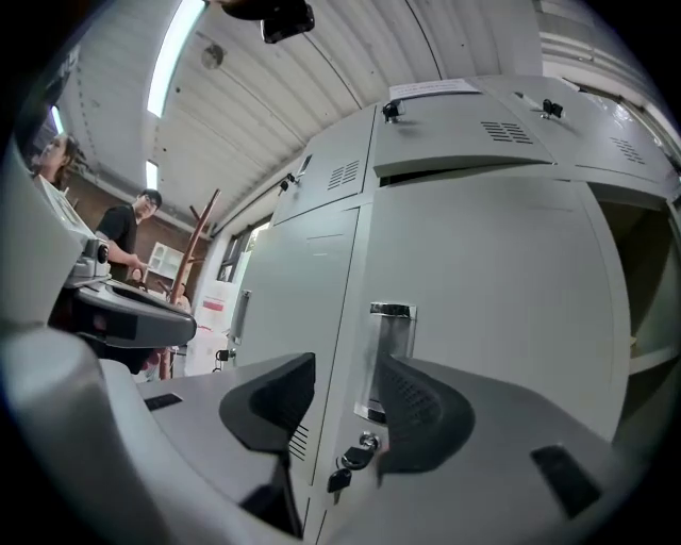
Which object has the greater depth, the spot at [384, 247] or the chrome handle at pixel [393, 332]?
spot at [384, 247]
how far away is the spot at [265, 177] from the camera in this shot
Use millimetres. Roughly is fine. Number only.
2058
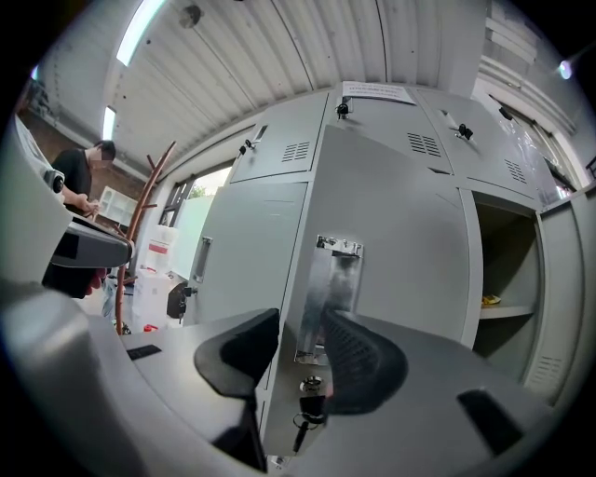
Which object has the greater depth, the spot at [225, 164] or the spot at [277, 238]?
spot at [225, 164]
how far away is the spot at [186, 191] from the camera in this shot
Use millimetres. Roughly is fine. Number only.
2487
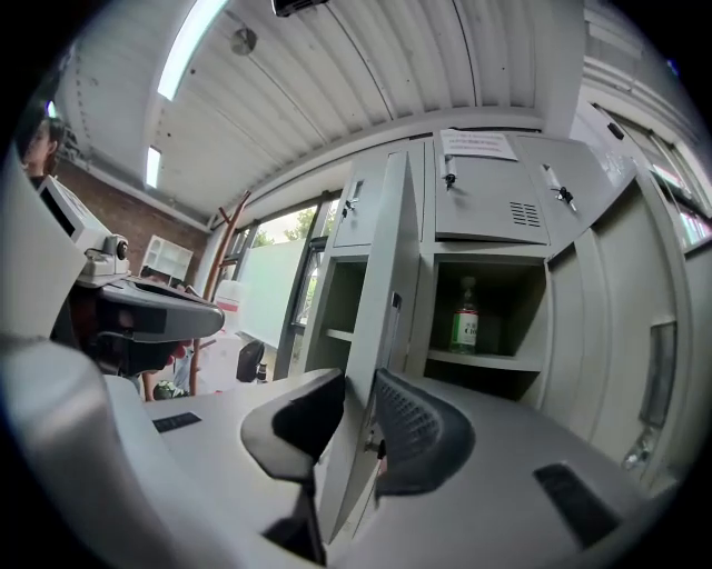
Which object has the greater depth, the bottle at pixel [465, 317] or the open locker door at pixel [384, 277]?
bottle
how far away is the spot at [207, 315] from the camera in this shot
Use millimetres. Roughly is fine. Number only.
122
